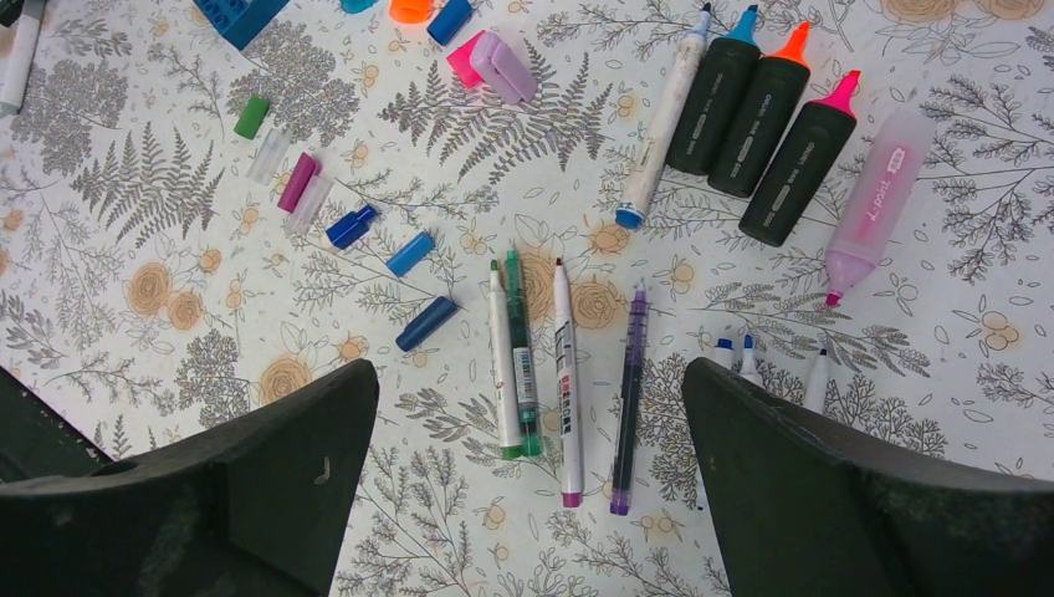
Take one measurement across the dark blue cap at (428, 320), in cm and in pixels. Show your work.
Physical size ≈ 4.1 cm
Opposite edges: (401, 347), (451, 300)
Size in the image = √((451 − 401)² + (347 − 300)²) = 69 px
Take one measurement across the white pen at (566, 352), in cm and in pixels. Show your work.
Physical size ≈ 13.0 cm
Opposite edges: (562, 265), (573, 506)
Size in the image = √((573 − 562)² + (506 − 265)²) = 241 px
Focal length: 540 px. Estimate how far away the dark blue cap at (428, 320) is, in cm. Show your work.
Depth = focal length × physical size ÷ size in the image = 540 × 4.1 ÷ 69 = 32.1 cm
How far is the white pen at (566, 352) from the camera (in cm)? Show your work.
Depth = focal length × physical size ÷ size in the image = 540 × 13.0 ÷ 241 = 29.1 cm
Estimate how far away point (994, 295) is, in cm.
24.8
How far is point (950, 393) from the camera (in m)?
0.246
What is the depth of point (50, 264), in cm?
42.7
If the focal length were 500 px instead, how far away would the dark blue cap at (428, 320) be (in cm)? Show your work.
Depth = focal length × physical size ÷ size in the image = 500 × 4.1 ÷ 69 = 29.7 cm
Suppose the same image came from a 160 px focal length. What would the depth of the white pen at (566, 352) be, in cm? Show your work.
Depth = focal length × physical size ÷ size in the image = 160 × 13.0 ÷ 241 = 8.6 cm
